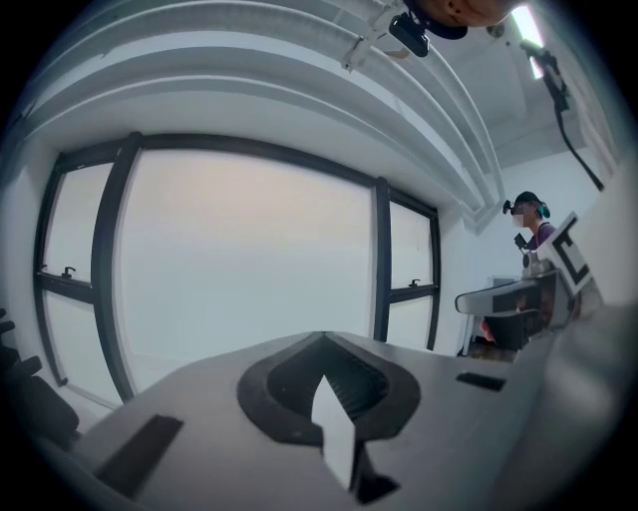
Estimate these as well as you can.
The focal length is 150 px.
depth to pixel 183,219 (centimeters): 58.0
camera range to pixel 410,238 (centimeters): 124.7
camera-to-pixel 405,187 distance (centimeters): 112.4
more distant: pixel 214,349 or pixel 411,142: pixel 411,142
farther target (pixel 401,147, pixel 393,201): pixel 393,201
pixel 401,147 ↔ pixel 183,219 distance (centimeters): 132.5
